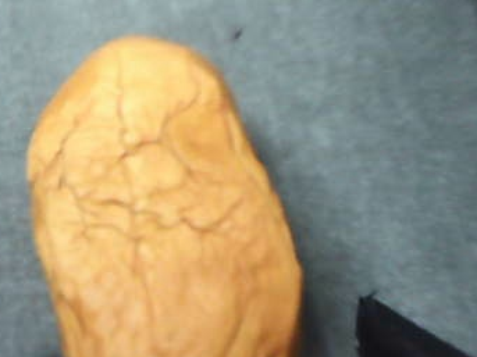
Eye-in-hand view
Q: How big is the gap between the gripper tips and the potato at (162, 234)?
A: ~2.0 cm
